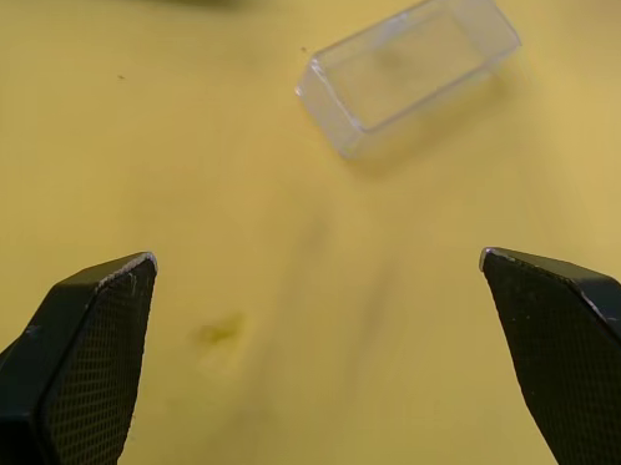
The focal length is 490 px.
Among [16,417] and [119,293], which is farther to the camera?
[119,293]

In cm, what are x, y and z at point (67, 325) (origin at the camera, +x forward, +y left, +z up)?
(6.4, 3.3, -1.3)

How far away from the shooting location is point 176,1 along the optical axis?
18.3 cm

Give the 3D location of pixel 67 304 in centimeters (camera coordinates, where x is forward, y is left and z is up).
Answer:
(6.8, 3.5, -1.0)

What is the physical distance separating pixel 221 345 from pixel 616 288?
11.1 centimetres

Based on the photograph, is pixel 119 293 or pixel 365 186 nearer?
pixel 119 293

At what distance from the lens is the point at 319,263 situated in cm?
17.0

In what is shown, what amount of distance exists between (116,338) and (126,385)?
1.1 centimetres

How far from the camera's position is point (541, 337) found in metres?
0.085

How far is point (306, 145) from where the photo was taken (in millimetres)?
181

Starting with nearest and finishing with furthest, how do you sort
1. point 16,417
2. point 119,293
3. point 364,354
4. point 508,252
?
point 16,417, point 119,293, point 508,252, point 364,354

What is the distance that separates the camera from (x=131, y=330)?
0.282 ft

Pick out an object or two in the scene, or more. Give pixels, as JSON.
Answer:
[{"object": "transparent rectangular plastic cover", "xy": [412, 65]}]

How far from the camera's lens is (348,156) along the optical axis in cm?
18.5

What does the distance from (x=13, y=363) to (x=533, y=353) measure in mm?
82

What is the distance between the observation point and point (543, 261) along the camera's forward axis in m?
0.091

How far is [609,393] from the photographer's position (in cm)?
6.8
